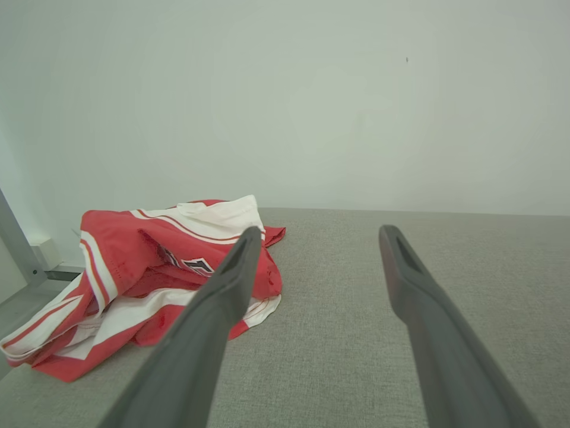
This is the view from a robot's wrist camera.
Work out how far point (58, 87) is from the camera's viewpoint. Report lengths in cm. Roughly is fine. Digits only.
70
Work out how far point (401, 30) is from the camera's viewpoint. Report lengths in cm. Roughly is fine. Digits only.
51
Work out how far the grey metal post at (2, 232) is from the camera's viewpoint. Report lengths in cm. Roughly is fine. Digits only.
76
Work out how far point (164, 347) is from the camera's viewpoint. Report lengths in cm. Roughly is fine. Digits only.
6
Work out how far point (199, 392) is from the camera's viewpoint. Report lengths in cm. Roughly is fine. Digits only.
6
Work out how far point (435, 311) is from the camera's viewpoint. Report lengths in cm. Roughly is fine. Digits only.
7
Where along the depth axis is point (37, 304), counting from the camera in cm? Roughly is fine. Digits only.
85
